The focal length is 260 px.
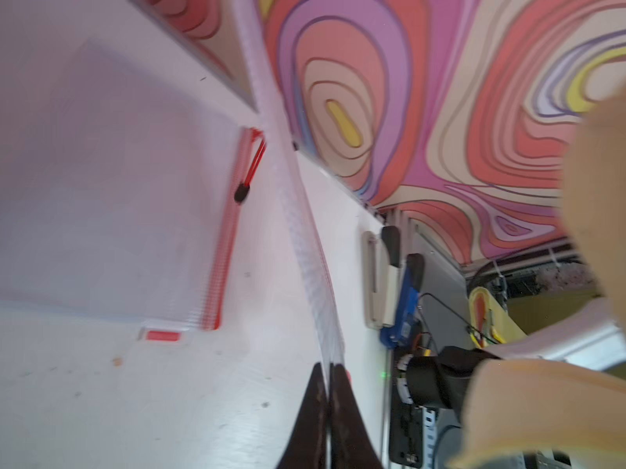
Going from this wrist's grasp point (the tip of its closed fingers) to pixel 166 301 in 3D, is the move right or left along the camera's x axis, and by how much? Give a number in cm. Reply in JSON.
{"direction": "left", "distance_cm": 13.6}

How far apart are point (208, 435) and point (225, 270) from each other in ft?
0.447

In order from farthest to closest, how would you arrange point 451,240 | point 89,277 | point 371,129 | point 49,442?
point 451,240
point 371,129
point 89,277
point 49,442

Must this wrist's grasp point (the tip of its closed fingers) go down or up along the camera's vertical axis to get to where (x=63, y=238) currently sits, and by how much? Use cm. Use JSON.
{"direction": "up", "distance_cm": 4.7}

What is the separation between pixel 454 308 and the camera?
59.3cm

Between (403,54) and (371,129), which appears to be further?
(371,129)

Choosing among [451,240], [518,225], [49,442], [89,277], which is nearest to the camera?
[49,442]

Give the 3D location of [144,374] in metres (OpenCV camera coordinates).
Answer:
(-0.134, 0.105, 0.219)

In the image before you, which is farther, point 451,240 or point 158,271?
point 451,240

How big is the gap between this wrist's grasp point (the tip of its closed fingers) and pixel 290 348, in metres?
0.225

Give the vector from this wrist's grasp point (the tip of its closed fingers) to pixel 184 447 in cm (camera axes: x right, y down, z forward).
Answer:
(-10.9, 11.3, 12.4)

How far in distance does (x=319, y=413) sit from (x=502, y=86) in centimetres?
43.8

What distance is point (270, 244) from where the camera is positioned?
0.331 meters

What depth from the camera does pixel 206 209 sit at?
0.954ft

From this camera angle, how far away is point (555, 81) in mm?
321

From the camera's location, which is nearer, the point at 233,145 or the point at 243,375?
the point at 243,375

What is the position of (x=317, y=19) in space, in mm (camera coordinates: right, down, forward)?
(6, -265, 341)

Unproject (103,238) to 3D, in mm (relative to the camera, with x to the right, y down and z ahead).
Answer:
(-174, 3, 227)

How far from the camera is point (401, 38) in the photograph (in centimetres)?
33.0

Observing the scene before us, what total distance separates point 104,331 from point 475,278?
719 mm

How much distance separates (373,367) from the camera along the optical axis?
379 mm

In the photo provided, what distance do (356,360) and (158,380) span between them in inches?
9.44

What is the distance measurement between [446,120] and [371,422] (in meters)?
0.421

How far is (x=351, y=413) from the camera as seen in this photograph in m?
0.071

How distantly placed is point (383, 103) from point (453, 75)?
0.323ft

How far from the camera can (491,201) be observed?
1.614 ft

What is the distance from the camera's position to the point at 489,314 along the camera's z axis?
614 millimetres
